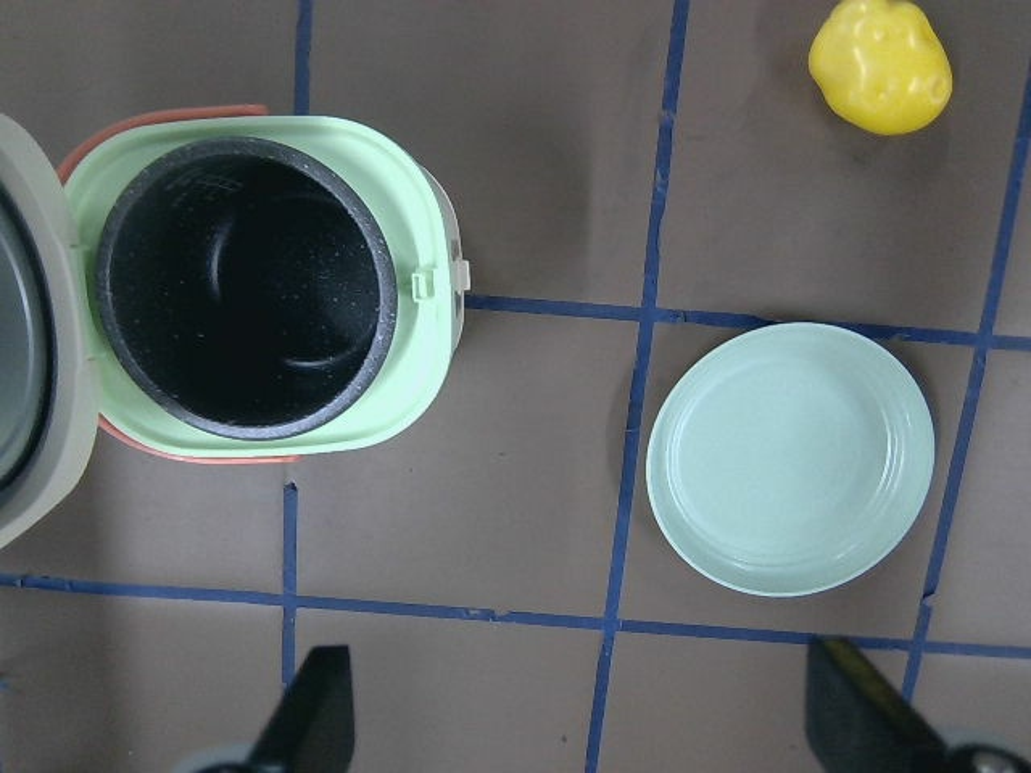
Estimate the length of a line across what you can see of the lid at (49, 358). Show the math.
Real span ≈ 15.2 cm
Endpoints: (49, 163), (49, 509)
Span in the image = 509 − 163 = 346 px
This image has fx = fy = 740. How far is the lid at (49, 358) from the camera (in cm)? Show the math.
Depth = focal length × real span / span in the image = 740 × 15.2 / 346 = 32.5 cm
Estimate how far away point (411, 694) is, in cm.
59.1
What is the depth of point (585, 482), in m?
0.552
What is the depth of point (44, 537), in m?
0.565
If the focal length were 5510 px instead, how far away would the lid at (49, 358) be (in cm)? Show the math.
Depth = focal length × real span / span in the image = 5510 × 15.2 / 346 = 242.1 cm
